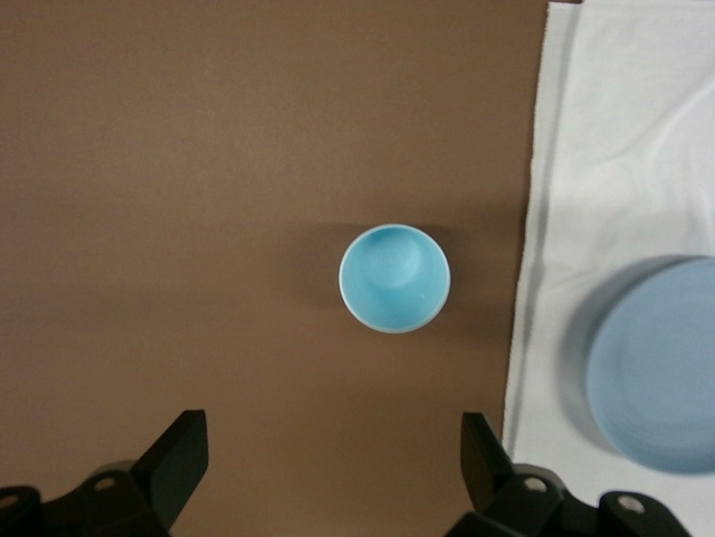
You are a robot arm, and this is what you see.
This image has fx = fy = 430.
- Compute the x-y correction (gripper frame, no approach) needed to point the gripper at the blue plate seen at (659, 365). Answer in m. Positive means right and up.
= [+0.275, -0.038]
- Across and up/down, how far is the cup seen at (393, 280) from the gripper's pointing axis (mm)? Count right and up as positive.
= [+38, +38]
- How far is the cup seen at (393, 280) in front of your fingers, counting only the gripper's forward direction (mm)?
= 214
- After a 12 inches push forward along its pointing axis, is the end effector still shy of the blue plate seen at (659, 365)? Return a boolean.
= false
